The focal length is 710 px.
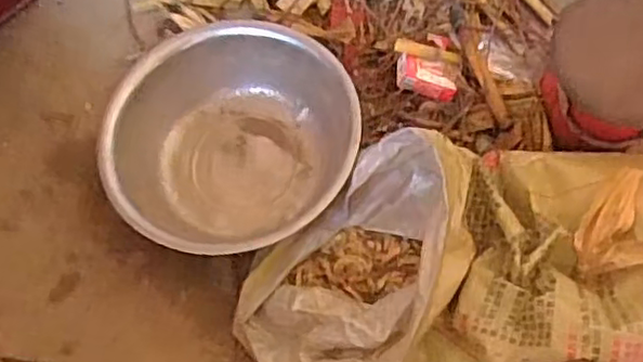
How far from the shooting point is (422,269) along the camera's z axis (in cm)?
93.2

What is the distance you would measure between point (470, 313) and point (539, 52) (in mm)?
577

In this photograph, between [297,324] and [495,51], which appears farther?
[495,51]

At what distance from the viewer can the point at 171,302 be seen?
1.152m

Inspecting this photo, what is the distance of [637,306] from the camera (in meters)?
0.957

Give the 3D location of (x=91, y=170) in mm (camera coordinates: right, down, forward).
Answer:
(-383, -18, 1212)

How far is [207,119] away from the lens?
51.21 inches

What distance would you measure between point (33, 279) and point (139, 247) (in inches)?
6.55

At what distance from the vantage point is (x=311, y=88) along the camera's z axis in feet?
4.099

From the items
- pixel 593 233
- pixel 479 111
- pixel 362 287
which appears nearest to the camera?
pixel 593 233

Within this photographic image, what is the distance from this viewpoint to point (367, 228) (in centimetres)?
114.7

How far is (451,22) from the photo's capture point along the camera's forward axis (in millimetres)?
1307

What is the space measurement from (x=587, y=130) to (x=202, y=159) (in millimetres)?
638

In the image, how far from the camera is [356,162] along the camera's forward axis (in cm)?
108.1

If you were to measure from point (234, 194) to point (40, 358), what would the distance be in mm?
376

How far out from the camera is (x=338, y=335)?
0.986m

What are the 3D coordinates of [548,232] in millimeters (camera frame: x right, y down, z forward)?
(325, 74, 991)

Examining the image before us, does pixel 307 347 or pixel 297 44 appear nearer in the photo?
pixel 307 347

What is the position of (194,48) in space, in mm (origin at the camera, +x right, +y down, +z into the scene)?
(-217, -228, 1223)

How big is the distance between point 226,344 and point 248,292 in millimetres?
100

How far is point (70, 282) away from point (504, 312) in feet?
2.225

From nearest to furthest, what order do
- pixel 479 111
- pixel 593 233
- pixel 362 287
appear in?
pixel 593 233, pixel 362 287, pixel 479 111

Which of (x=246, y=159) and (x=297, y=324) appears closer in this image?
(x=297, y=324)
